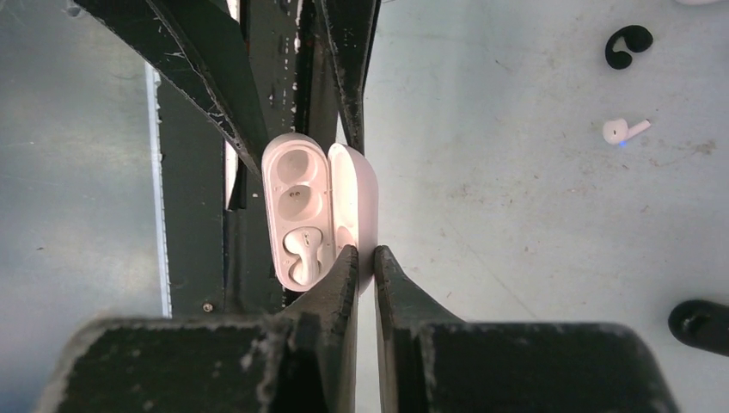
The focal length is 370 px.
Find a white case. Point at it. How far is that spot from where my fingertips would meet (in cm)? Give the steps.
Where the fingertips would meet: pixel (365, 251), depth ≈ 14.9 cm
White case: pixel (317, 198), depth ≈ 13.9 cm
Forward = object depth - fingertip depth = 13.9 - 14.9 = -1.0 cm
Right of the fingertips ≈ -1.8 cm
Down from the fingertips ≈ -2.1 cm
Total distance = sqrt(forward^2 + right^2 + down^2) = sqrt((-1.0)^2 + (-1.8)^2 + (-2.1)^2) = 2.9 cm
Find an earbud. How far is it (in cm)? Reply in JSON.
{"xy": [636, 34], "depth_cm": 23.7}
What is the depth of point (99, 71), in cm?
30.5
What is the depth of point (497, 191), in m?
0.292
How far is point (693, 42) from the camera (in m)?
0.242
